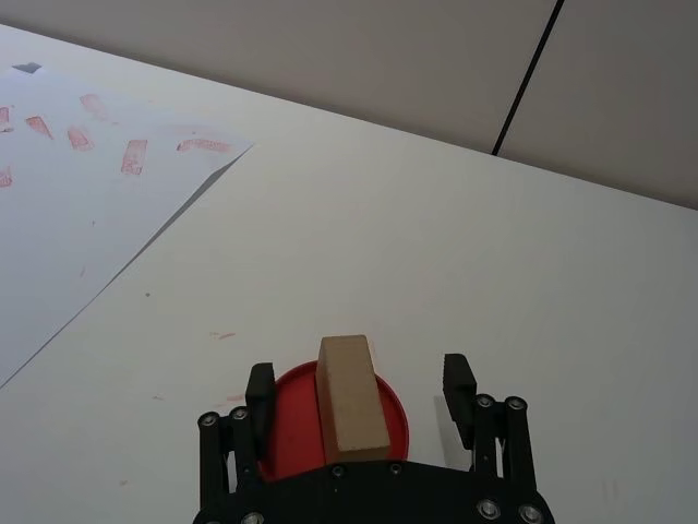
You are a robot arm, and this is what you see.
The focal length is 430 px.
Operator: Estimate, in the real 3D scene, the distance from pixel x=573, y=276 to pixel x=629, y=286. (Unit: cm) Round it.
Robot: 4 cm
Operator: Estimate, in the real 3D scene, the distance from pixel x=510, y=182 to pixel x=27, y=344. (Unit: cm) Round it.
Robot: 31 cm
Operator: Estimate, in the real 3D scene, the distance from pixel x=601, y=501 to pixel x=582, y=115. (Unit: cm) Round it.
Robot: 25 cm
Operator: Camera distance of pixel x=629, y=286 in cm? Round it.
Robot: 27 cm
Operator: What is the depth value of pixel x=510, y=182 in cm? Round it.
Robot: 32 cm
Operator: Can you see whether pixel x=582, y=115 or pixel x=27, y=344 is farther from the camera?
Robot: Pixel x=582, y=115
Operator: How far back from pixel x=601, y=501 is pixel x=27, y=167 along the optical axis in cm? Round it.
Robot: 9 cm
